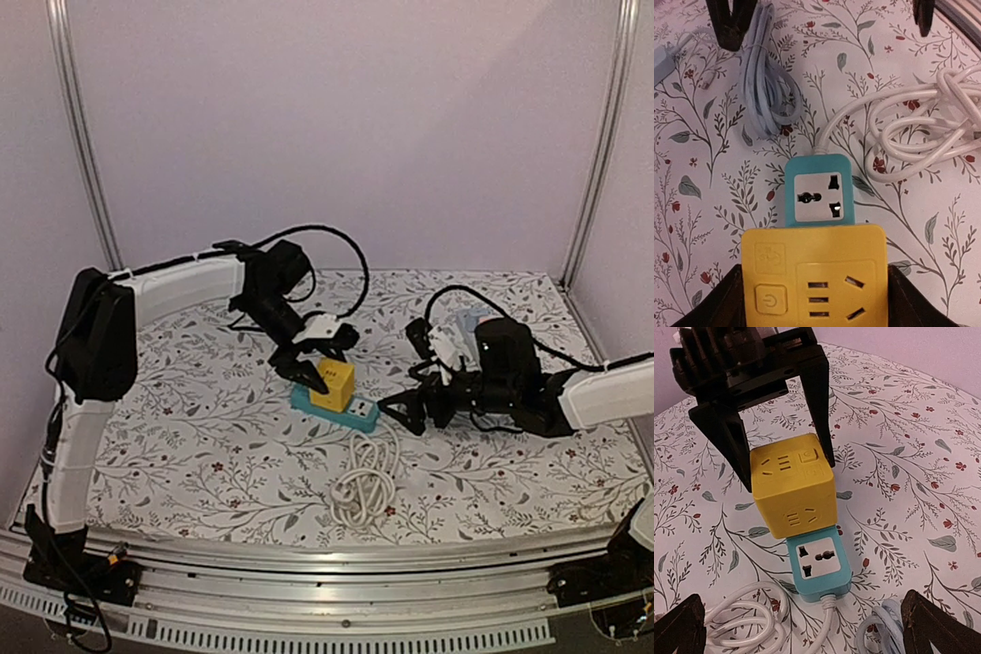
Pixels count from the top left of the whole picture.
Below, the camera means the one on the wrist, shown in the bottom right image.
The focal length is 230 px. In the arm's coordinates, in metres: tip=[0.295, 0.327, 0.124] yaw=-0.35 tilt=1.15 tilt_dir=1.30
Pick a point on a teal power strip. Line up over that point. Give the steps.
Teal power strip: at (819, 567)
Going straight down, the gripper lands at: (823, 630)
Offset right in the picture ≈ 0.001 m
Offset up in the picture ≈ 0.053 m
Picture right, in the arm's axes = (cos(yaw), sin(yaw)) = (cos(-0.35), sin(-0.35)) = (0.939, -0.343)
Picture up, in the arm's axes = (-sin(yaw), cos(yaw)) = (0.343, 0.939)
Move = offset right × picture right + offset up × picture up = 0.001 × (0.939, -0.343) + 0.053 × (0.343, 0.939) = (0.019, 0.049) m
New position = tip + move = (0.295, 0.327) + (0.019, 0.049) = (0.314, 0.376) m
Length of the move = √(0.019² + 0.049²) = 0.053 m
Lined up already (within 0.02 m)? 0.053 ≥ 0.02, so no
